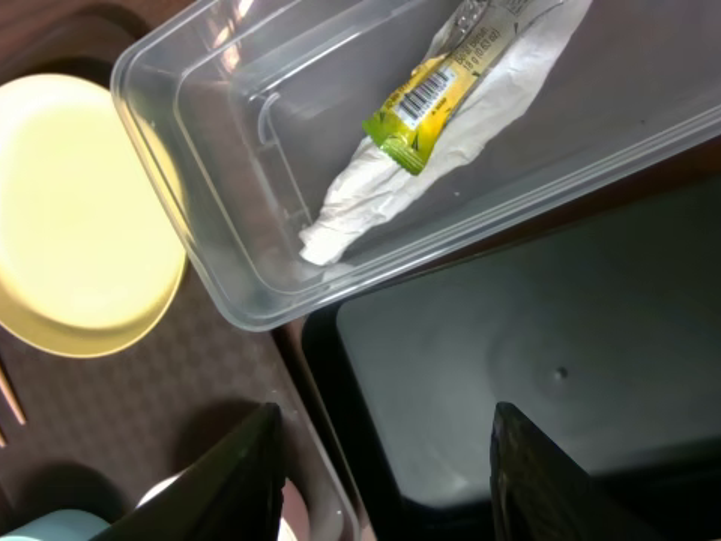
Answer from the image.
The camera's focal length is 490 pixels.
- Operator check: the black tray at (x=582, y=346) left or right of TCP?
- right
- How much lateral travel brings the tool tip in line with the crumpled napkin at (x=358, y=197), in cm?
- 1.4 cm left
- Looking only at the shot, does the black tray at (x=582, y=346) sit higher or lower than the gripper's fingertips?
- higher
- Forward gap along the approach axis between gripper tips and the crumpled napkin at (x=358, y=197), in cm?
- 19.5 cm
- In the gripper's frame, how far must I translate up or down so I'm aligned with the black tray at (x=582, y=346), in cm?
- 9.1 cm down
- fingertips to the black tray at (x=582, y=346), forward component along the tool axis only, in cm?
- 17.3 cm
